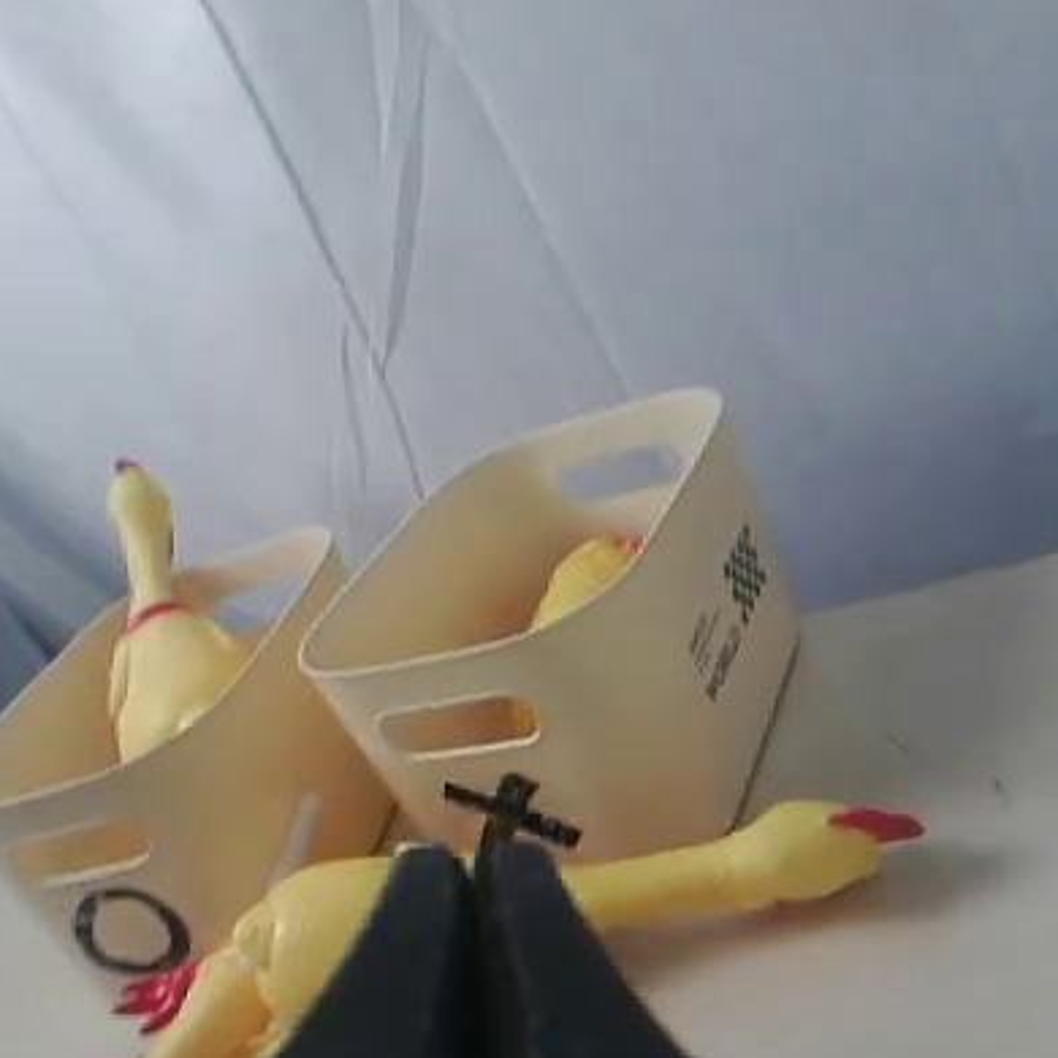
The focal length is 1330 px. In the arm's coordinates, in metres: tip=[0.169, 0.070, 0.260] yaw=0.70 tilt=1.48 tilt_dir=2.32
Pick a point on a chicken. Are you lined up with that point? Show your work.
Chicken: pixel (804, 850)
Going straight down, the gripper lands: below the picture
Error right in the picture: about 0.016 m
Error up in the picture: about 0.324 m
Picture right, in the arm's axes = (cos(yaw), sin(yaw)) = (cos(0.70), sin(0.70)) = (0.765, 0.644)
Picture up, in the arm's axes = (-sin(yaw), cos(yaw)) = (-0.644, 0.765)
Move = error right * picture right + error up * picture up = 0.016 * (0.765, 0.644) + 0.324 * (-0.644, 0.765) = (-0.196, 0.258) m
Target = tip + move = (0.169, 0.070) + (-0.196, 0.258) = (-0.027, 0.328) m
Distance to move = sqrt((-0.196)^2 + 0.258^2) = 0.324 m
Lined up (within 0.02 m)? 0.324 >= 0.02, so no
